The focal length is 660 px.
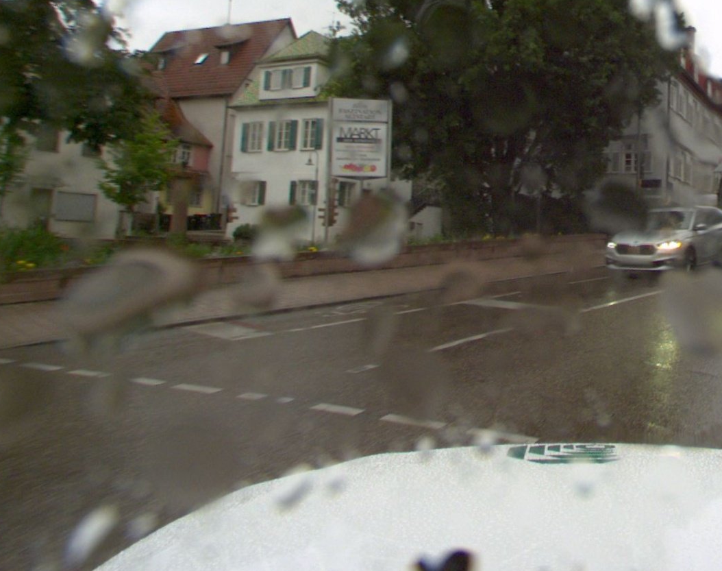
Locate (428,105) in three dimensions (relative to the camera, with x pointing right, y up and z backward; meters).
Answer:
(2.13, 5.49, -20.48)

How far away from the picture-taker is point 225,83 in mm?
48633

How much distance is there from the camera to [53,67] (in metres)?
13.6

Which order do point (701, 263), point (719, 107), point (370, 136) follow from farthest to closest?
1. point (719, 107)
2. point (370, 136)
3. point (701, 263)

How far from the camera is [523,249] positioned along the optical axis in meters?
17.3

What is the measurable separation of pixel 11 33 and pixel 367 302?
8.08 m

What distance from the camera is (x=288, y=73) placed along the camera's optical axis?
1512 inches

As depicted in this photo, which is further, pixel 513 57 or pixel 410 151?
pixel 410 151

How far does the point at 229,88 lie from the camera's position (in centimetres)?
4799

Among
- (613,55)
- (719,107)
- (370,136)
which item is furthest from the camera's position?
(719,107)

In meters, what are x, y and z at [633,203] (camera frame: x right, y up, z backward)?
(11.53, 3.29, -26.38)

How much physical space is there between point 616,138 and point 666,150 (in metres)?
4.72

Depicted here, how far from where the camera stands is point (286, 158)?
126ft

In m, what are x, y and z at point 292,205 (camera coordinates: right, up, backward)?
(-3.26, 4.30, -38.08)

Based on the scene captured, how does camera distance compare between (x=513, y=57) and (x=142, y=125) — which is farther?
(x=513, y=57)

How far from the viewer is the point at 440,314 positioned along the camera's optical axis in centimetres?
921

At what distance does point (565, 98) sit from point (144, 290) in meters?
12.9

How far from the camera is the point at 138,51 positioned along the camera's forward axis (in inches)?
571

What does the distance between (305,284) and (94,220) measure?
25.4 metres

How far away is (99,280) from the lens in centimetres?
1203

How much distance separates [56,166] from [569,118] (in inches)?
918

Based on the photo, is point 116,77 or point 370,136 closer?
point 116,77

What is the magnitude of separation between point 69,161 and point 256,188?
9.19m
